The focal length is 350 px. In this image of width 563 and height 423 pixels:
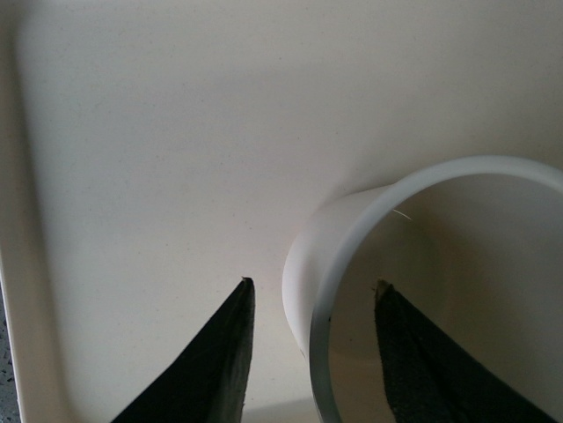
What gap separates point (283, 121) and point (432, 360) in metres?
0.123

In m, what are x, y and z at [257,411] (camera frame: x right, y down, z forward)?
(-0.011, 0.088, 0.159)

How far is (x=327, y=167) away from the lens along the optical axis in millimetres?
165

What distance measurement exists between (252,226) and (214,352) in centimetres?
9.4

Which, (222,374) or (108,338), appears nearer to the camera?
(222,374)

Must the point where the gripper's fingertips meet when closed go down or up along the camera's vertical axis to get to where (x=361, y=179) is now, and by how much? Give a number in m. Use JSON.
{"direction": "up", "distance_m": 0.039}

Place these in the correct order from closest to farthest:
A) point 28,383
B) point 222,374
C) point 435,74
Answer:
point 222,374, point 28,383, point 435,74

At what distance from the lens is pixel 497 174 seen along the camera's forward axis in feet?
0.278

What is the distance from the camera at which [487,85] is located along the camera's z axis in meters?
0.175

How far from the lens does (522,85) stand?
0.582 feet

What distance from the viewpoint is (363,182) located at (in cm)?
16.7

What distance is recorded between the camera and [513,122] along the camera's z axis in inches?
6.93

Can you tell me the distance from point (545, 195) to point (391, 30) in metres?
0.120

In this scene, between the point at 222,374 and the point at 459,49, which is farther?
the point at 459,49

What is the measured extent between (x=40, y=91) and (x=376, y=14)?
160mm

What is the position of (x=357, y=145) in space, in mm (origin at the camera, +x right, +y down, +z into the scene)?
(37, -34, 167)

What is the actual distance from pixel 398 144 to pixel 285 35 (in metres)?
0.075

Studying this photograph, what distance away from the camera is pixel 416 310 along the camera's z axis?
0.279ft

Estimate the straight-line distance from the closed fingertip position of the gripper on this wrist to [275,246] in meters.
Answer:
0.062

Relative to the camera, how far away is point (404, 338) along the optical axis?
81 mm

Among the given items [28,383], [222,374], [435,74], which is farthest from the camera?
[435,74]

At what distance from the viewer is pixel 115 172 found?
0.511 ft

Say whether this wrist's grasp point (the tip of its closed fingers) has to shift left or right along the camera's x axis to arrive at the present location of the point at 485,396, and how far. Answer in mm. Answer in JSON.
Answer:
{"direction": "right", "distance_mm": 27}

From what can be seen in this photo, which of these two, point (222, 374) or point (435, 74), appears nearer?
point (222, 374)

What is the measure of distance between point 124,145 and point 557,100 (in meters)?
0.216

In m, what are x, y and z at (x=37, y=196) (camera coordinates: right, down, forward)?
(-0.106, -0.009, 0.152)

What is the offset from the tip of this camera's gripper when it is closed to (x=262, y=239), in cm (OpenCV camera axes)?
(-1.7, -1.1, 6.0)
